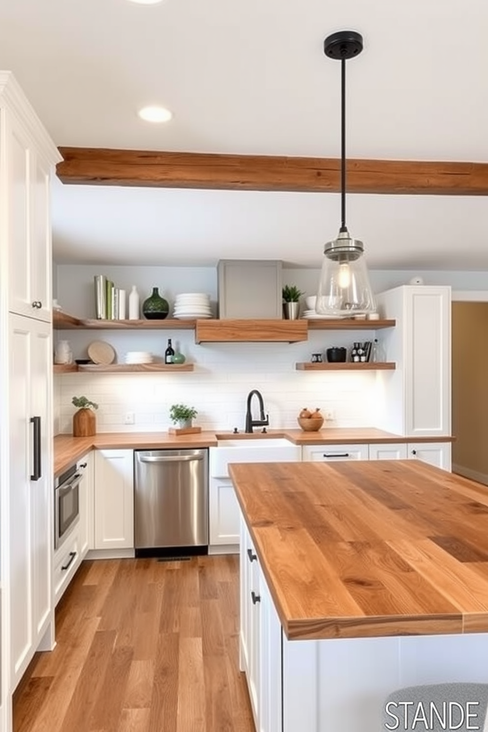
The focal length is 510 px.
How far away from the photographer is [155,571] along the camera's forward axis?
3633 mm

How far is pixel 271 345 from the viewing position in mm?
4629

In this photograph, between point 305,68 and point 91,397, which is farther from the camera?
point 91,397

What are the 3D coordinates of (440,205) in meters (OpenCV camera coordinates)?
(1.20, -0.98, 3.14)

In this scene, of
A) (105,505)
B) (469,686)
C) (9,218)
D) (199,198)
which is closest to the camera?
(469,686)

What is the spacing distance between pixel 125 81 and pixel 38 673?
259cm

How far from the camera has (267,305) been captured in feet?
14.0

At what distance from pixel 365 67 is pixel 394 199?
4.39 ft

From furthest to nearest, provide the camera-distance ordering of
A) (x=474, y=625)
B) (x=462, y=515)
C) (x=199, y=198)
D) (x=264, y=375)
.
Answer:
(x=264, y=375)
(x=199, y=198)
(x=462, y=515)
(x=474, y=625)

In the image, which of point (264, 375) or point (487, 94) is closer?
point (487, 94)

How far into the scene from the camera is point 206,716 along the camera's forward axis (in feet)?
6.84

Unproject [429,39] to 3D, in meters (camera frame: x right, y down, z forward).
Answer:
(0.59, -1.04, 1.63)

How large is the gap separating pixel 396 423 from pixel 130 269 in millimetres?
2621

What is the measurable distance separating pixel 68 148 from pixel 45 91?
19.4 inches

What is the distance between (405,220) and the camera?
341 centimetres

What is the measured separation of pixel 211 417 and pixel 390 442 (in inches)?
60.5

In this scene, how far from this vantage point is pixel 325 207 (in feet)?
10.2

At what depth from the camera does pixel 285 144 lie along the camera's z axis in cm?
241

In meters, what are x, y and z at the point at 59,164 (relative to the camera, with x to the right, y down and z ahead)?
(-0.88, -0.96, 2.43)

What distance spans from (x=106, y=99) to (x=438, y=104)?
4.27 feet

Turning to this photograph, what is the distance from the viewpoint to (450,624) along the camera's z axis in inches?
37.1

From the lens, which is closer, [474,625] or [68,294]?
[474,625]

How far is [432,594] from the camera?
1.03m
